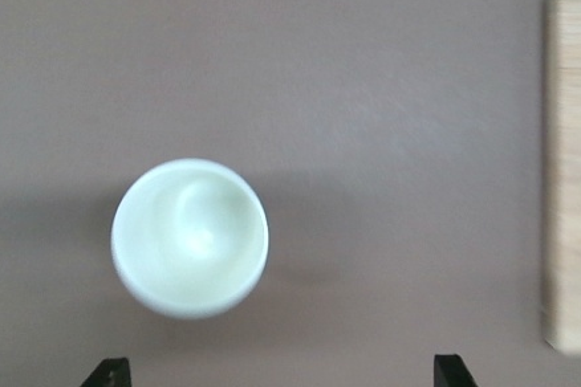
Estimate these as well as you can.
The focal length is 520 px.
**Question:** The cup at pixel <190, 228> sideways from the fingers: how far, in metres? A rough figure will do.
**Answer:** left: 0.06m

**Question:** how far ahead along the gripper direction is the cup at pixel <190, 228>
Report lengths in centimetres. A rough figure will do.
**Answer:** 15cm

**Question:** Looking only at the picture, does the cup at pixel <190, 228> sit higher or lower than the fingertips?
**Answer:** higher

